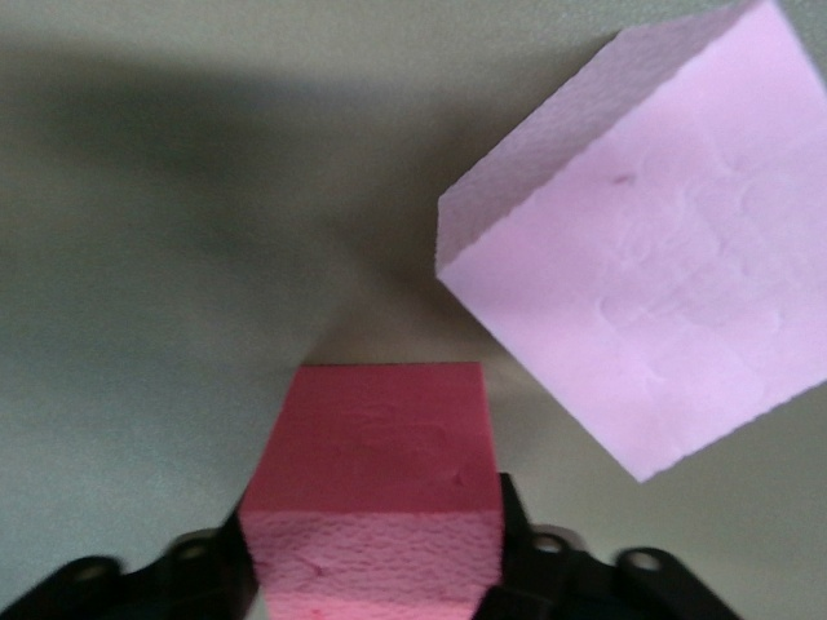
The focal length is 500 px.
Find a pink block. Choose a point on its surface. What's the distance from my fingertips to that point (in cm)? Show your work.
Where the fingertips would meet: pixel (383, 494), depth ≈ 16.4 cm
Pink block: pixel (371, 510), depth ≈ 10.9 cm
Ahead = object depth - fingertip depth = 10.9 - 16.4 = -5.5 cm
Right of the fingertips ≈ 0.1 cm
Down from the fingertips ≈ -1.6 cm
Total distance = √(ahead² + right² + down²) = √((-5.5)² + 0.1² + (-1.6)²) = 5.7 cm
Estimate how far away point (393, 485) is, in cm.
11.5
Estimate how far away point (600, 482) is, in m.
0.176
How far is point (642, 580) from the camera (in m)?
0.098
